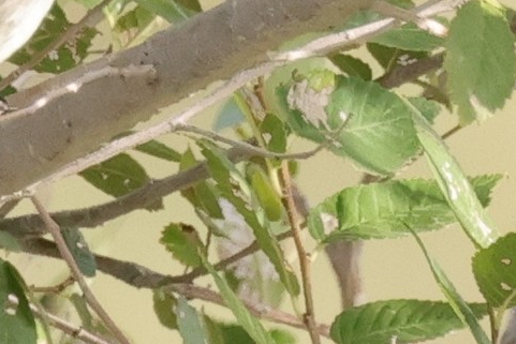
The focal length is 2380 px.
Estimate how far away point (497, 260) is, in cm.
36.6
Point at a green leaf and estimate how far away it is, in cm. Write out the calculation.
Pixel: (387, 209)
Endpoints: (307, 224), (492, 189)
Apparent span = √((492 − 307)² + (224 − 189)²) = 188 px
Physical span ≈ 3.2 cm
Distance from the camera = focal length × physical span ÷ apparent span = 2380 × 3.2 ÷ 188 = 40.5 cm
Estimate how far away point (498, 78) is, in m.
0.354
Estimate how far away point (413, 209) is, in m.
0.403
